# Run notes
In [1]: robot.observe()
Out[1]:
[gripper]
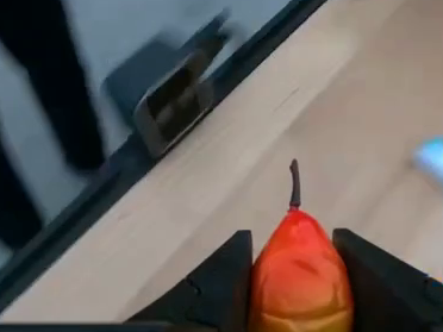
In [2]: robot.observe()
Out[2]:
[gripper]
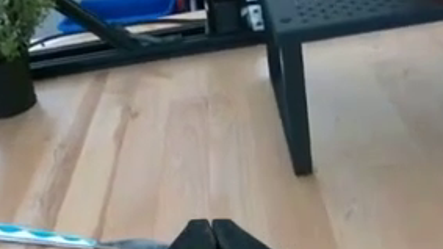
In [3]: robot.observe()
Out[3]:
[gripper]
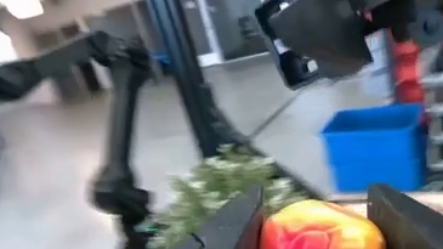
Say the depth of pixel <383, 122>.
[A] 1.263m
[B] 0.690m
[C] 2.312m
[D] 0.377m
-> [C] 2.312m
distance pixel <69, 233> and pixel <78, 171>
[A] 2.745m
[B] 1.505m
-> [B] 1.505m
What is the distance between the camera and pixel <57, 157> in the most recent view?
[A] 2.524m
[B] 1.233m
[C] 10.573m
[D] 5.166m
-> [D] 5.166m
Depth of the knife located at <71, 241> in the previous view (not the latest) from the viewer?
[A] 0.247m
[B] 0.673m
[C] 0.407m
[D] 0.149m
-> [C] 0.407m
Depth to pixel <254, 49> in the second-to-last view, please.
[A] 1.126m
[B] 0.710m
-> [B] 0.710m
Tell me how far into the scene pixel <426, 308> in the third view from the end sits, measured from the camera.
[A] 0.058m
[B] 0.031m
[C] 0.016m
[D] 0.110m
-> [A] 0.058m
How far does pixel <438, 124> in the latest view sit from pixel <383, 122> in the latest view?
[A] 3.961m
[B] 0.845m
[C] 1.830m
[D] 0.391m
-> [D] 0.391m
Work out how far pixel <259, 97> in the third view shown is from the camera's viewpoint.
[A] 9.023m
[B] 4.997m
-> [B] 4.997m
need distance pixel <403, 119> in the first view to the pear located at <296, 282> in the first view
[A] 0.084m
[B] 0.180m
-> [B] 0.180m
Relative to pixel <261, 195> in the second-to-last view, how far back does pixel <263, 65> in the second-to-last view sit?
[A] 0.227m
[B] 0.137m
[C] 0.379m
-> [A] 0.227m
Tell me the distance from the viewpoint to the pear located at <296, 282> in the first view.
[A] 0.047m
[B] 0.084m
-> [B] 0.084m
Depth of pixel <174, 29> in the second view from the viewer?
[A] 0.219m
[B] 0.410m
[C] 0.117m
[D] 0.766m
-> [D] 0.766m
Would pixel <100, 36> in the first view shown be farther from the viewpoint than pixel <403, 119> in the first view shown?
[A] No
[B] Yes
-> [B] Yes
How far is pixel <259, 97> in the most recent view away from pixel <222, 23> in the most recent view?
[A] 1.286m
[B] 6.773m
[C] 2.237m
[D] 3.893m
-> [A] 1.286m
